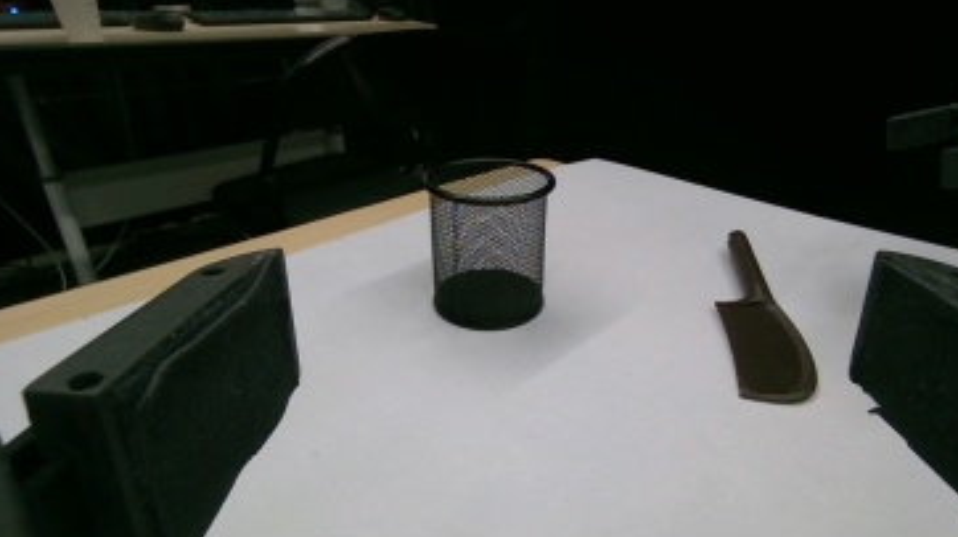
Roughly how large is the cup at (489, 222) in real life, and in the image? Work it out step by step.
Actual size ≈ 12.6 cm
Endpoints: (489, 160), (489, 329)
Size in pixels = 329 − 160 = 169 px
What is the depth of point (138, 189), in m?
1.518
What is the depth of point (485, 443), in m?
0.307
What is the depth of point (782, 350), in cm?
38.3
